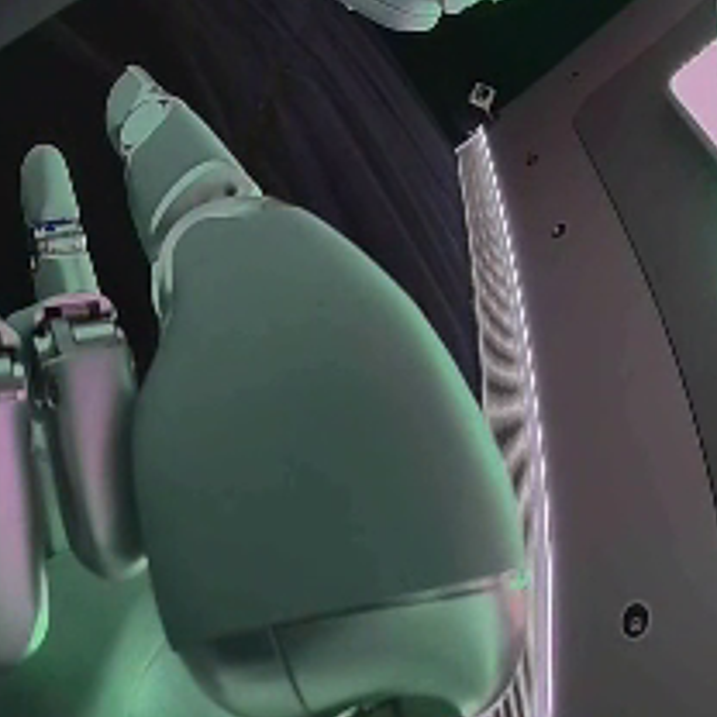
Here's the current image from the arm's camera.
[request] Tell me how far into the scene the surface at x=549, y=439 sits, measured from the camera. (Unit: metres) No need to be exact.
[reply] Roughly 1.75 m from the viewpoint.
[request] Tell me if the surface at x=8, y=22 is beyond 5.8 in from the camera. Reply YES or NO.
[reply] YES
